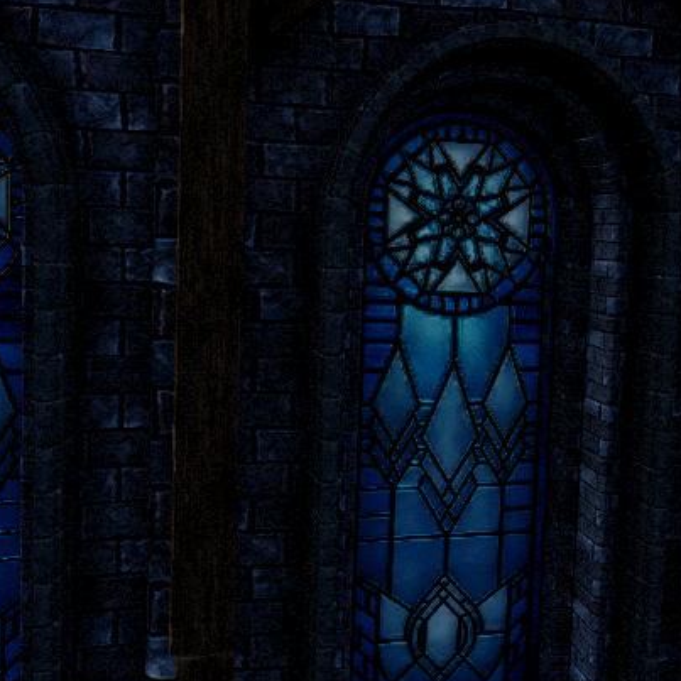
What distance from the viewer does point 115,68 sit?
2.34m

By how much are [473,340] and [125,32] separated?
8.38 ft

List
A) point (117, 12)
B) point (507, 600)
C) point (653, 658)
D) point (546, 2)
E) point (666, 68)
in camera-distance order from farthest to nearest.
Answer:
point (507, 600), point (653, 658), point (666, 68), point (546, 2), point (117, 12)

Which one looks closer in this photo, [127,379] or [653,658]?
[127,379]

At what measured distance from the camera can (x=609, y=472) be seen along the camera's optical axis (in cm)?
320

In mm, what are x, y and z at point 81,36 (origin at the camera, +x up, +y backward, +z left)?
(1423, -2281, 1207)

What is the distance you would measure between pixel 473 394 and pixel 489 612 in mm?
1403

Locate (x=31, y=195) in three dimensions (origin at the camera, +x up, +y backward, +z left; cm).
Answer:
(67, -232, 141)

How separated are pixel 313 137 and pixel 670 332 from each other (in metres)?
2.06

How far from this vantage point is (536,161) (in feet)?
10.7

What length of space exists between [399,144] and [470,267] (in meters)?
0.86

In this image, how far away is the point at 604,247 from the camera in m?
3.05

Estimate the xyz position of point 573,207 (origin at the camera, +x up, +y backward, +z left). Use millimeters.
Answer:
(826, -3255, -1396)

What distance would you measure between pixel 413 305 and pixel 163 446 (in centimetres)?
161

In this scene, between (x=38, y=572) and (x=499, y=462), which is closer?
(x=38, y=572)

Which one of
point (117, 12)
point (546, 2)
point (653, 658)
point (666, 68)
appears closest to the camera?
point (117, 12)

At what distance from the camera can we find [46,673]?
2529 mm

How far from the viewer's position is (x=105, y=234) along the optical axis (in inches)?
97.4

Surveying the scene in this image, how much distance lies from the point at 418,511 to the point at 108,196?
2.55 metres

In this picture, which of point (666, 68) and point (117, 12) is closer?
point (117, 12)

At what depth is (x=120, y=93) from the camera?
7.76ft

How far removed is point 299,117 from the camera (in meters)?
2.55

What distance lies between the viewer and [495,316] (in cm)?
340
